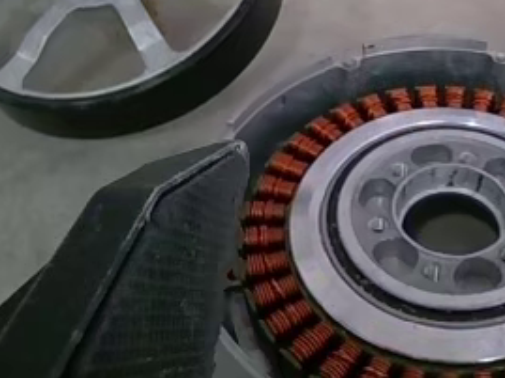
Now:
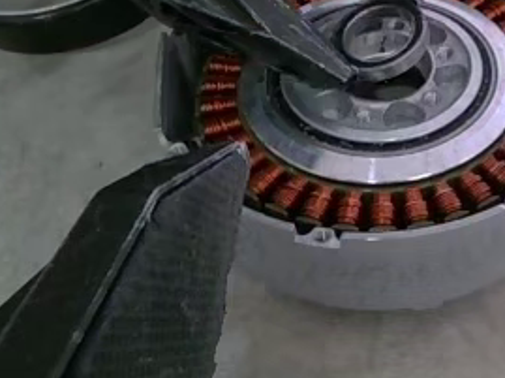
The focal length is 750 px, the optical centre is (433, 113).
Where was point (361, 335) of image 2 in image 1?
out of view
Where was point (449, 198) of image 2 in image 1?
out of view
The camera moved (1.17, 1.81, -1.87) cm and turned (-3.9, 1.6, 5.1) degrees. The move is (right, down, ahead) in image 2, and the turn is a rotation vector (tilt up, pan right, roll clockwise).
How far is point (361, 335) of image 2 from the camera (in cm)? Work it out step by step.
Match in image 1: out of view, so can't triangulate
Depth by eye ≈ 14.3 cm
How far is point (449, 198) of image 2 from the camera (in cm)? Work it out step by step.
Match in image 1: out of view, so can't triangulate
Depth by eye ≈ 13.7 cm
